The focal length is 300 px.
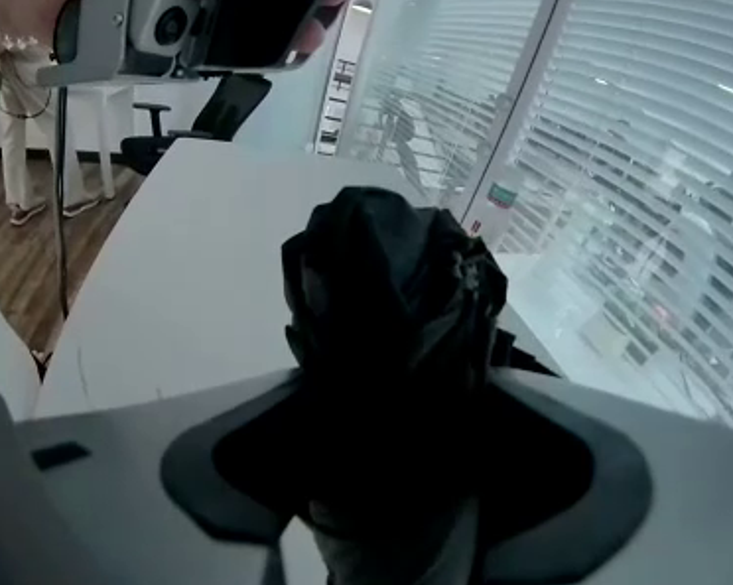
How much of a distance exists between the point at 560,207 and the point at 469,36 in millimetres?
522

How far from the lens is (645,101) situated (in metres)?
0.24

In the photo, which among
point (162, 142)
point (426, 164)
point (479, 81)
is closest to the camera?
point (479, 81)

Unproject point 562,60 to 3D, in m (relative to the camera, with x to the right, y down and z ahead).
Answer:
(0.331, -0.393, 0.337)

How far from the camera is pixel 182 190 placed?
0.48 m

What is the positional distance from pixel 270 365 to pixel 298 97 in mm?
2335

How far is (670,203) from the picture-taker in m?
0.25

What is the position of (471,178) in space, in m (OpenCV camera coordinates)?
(0.215, -0.233, 0.552)

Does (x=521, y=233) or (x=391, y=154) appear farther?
(x=391, y=154)

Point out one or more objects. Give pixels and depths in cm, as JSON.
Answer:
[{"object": "umbrella", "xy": [385, 298], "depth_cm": 7.9}]

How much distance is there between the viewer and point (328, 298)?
0.09 metres

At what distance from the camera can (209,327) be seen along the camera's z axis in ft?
1.03

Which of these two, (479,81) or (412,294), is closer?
(412,294)

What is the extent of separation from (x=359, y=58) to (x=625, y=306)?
1.61 metres

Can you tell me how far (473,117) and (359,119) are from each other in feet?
2.94

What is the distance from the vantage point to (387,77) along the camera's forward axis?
978mm

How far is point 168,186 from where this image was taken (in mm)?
471

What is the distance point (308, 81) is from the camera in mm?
1929
